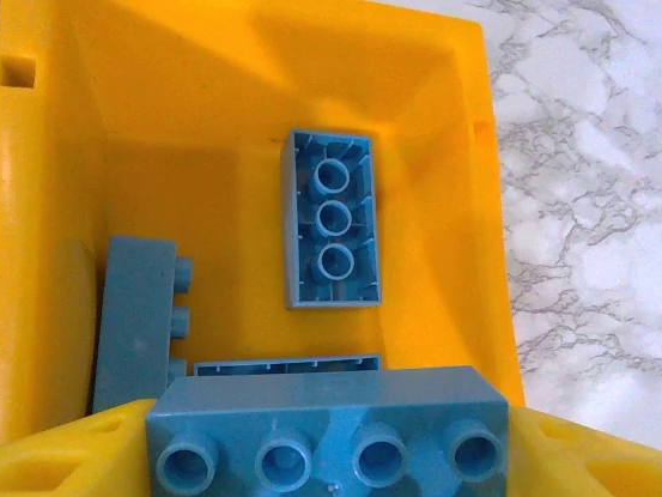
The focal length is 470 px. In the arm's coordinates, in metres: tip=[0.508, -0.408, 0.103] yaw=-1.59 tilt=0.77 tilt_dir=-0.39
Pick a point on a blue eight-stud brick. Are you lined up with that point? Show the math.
Blue eight-stud brick: pixel (328, 468)
Where the gripper would land if it went straight down: (331, 431)
Gap right in the image ≈ -0.005 m
Gap up in the image ≈ -0.005 m
Image right, in the arm's axes = (cos(yaw), sin(yaw)) = (cos(-1.59), sin(-1.59)) = (-0.019, -1.000)
Image up, in the arm's axes = (-sin(yaw), cos(yaw)) = (1.000, -0.019)
Move = gap right × image right + gap up × image up = -0.005 × (-0.019, -1.000) + (-0.005) × (1.000, -0.019) = (-0.005, 0.005) m
Goal = tip + move = (0.508, -0.408) + (-0.005, 0.005) = (0.503, -0.403) m
Length of the move = √((-0.005)² + 0.005²) = 0.007 m
Lined up (within 0.02 m)? 0.007 < 0.02, so yes
